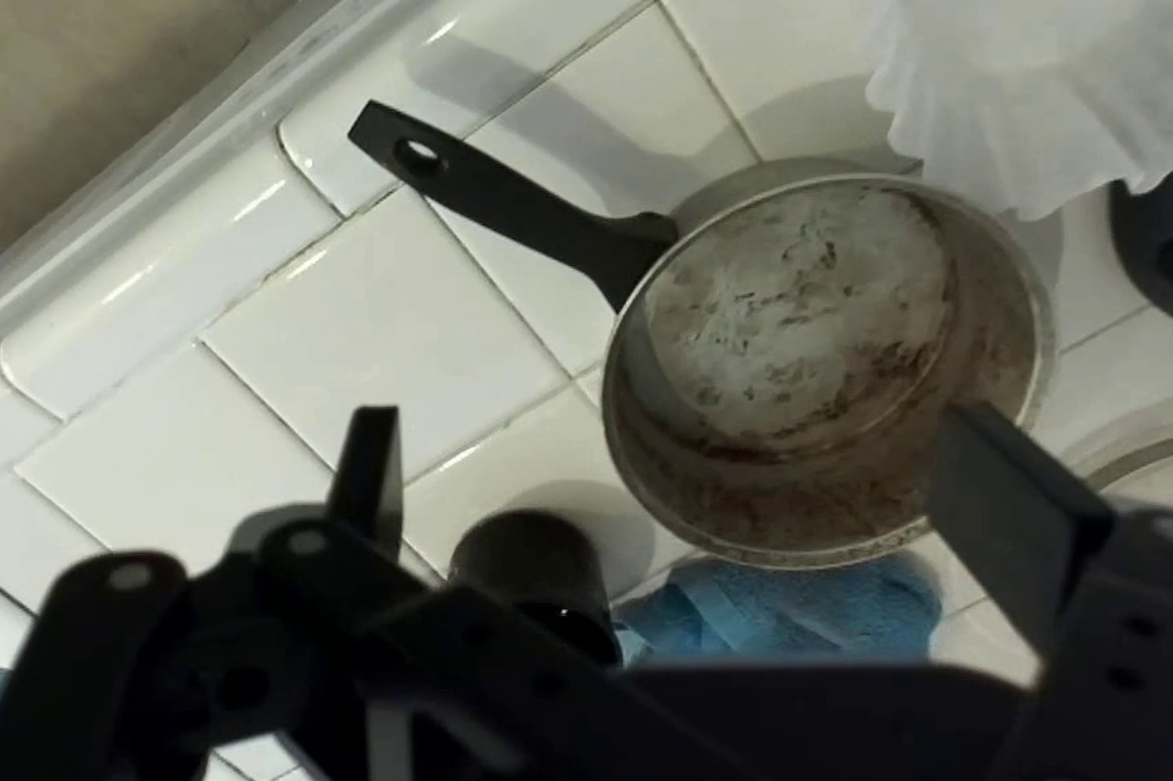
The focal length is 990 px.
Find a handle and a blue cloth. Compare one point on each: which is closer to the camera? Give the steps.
Handle: at (610, 247), depth ≈ 33.5 cm
Blue cloth: at (730, 610), depth ≈ 44.2 cm
Depths: 33.5 < 44.2
Closer to the camera: handle
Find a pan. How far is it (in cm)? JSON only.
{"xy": [833, 306], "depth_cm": 39.5}
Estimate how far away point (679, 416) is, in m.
0.42
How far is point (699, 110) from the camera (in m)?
0.36
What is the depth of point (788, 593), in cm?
43.9
